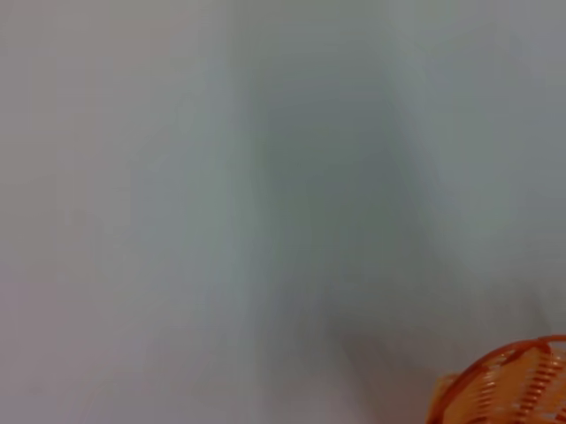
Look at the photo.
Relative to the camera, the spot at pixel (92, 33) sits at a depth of 0.257 m.
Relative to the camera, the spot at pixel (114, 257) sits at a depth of 0.229 m.
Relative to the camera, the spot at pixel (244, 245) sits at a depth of 0.255 m.
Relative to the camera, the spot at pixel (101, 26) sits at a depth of 0.259 m.
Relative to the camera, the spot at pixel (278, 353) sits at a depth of 0.245 m.
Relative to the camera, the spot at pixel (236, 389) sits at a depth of 0.232 m.
